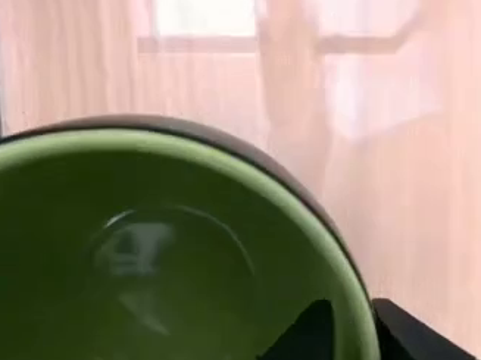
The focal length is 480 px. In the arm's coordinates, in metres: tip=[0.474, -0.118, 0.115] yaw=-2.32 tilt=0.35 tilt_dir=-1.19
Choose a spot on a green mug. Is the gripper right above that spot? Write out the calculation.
Green mug: at (77, 279)
Where the gripper would land: (286, 268)
Offset right in the image ≈ -0.069 m
Offset up in the image ≈ 0.005 m, after correcting for the viewing angle (in raw pixels, the point is below the landing spot)
Image right, in the arm's axes = (cos(yaw), sin(yaw)) = (cos(-2.32), sin(-2.32)) = (-0.681, -0.732)
Image up, in the arm's axes = (-sin(yaw), cos(yaw)) = (0.732, -0.681)
Move = offset right · image right + offset up · image up = -0.069 · (-0.681, -0.732) + 0.005 · (0.732, -0.681) = (0.051, 0.047) m
Target = tip + move = (0.474, -0.118) + (0.051, 0.047) = (0.525, -0.071) m
Length of the move = √(0.051² + 0.047²) = 0.069 m
Lined up (within 0.02 m)? 0.069 ≥ 0.02, so no
